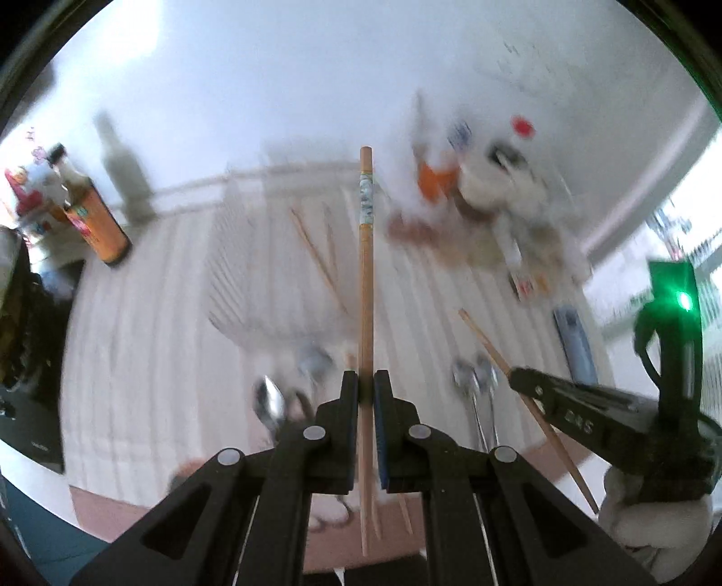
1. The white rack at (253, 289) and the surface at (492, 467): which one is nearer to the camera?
The surface at (492, 467).
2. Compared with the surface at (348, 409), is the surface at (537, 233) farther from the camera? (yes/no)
Yes.
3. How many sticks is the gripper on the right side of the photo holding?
One
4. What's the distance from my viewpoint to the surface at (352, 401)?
99 mm.
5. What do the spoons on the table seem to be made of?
Shiny metal
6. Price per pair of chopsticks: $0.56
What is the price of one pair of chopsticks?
$0.56
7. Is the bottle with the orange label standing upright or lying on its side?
Standing upright
